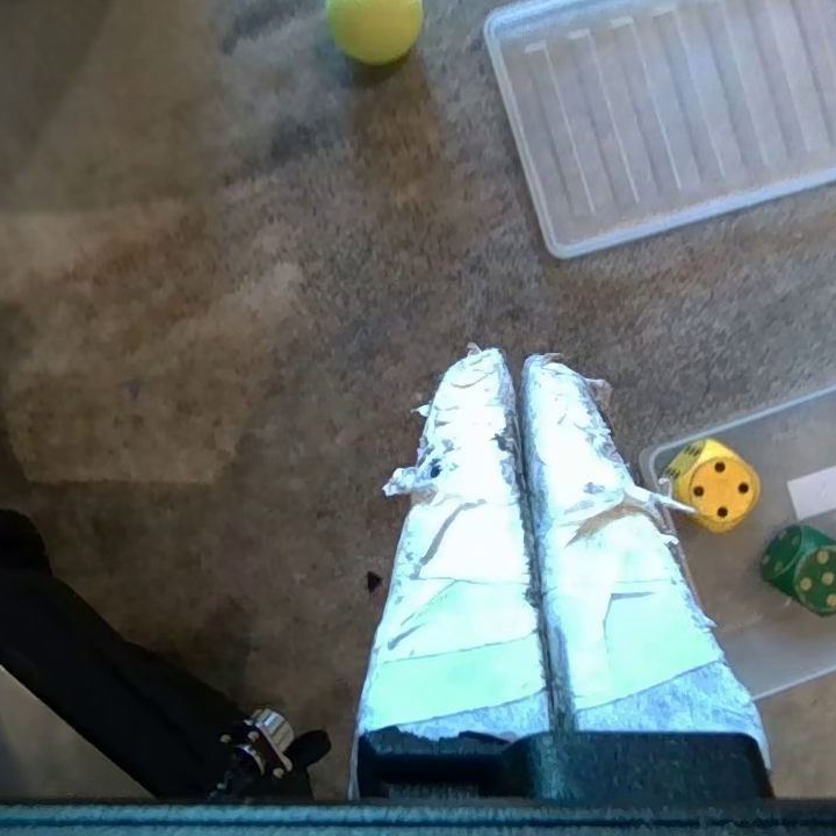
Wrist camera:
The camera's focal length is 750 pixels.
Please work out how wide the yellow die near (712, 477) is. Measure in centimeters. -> 6.1cm
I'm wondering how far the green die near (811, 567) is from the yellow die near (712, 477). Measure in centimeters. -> 9.5cm
